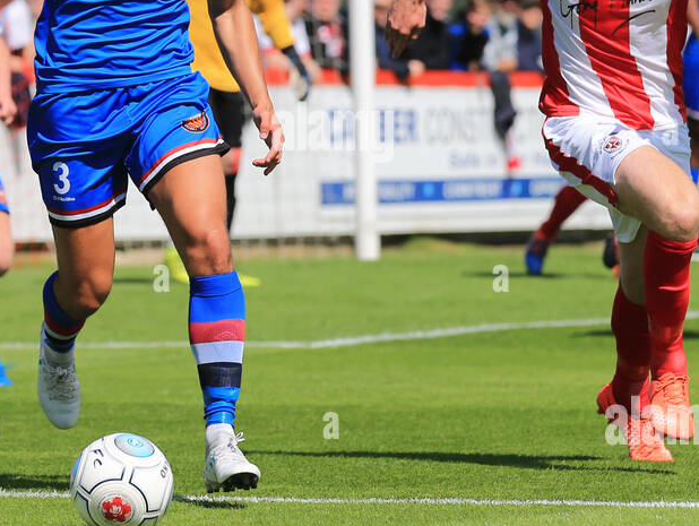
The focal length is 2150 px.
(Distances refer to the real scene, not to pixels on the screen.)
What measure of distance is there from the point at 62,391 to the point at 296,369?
336 cm

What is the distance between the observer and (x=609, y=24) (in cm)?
724

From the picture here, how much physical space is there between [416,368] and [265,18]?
396 centimetres

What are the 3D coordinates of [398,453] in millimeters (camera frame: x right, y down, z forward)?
(178, 687, 7797)

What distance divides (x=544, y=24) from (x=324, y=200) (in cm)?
1157

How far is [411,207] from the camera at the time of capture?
19421 mm

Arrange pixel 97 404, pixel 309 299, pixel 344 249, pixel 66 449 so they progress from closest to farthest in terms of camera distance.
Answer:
pixel 66 449 → pixel 97 404 → pixel 309 299 → pixel 344 249

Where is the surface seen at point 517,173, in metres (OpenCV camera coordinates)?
(1.58, -0.84, 20.12)

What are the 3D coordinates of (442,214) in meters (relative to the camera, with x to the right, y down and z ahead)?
(0.85, -0.44, 19.57)

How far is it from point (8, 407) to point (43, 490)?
8.55ft

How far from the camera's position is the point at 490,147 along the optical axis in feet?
65.4

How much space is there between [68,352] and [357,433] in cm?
135

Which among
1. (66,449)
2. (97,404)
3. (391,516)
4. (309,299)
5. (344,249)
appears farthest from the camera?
(344,249)

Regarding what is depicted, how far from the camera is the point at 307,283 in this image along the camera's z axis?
15967 millimetres

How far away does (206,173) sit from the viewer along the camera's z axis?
6.79 meters

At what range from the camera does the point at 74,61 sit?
696 cm

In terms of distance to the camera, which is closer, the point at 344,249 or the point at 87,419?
the point at 87,419

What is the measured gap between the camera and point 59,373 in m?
7.67

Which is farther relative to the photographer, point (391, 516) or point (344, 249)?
point (344, 249)

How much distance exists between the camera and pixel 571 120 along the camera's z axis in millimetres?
7318

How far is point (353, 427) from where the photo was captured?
8.67 meters

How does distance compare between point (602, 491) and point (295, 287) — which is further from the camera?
point (295, 287)

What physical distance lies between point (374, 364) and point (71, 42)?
14.8 ft
